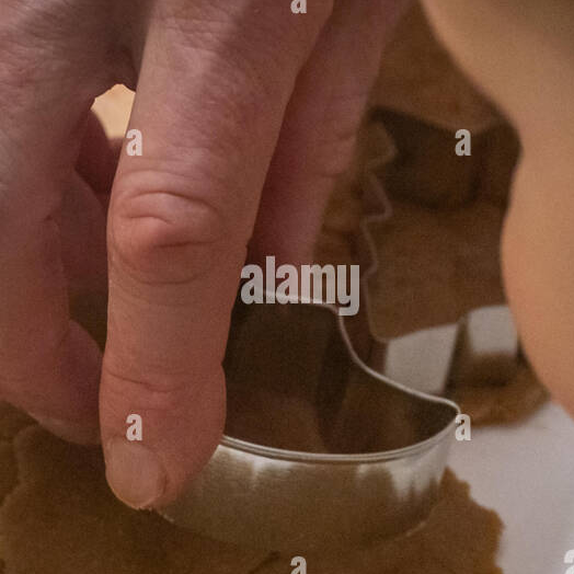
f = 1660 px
Query: Find the depth of the metal cookie cutter at (314,440). Report lengths in centimeters.
Result: about 27.7 cm
Query: Depth estimate for the surface at (43,29), please. Report lengths in centimeters.
Result: about 24.5 cm
Query: Checking: how far is the surface at (459,164) from my camera right now? Report lengths in centimeters.
Result: about 34.1 cm
Query: farther from camera: the surface at (118,567) than the surface at (79,6)?
Result: yes
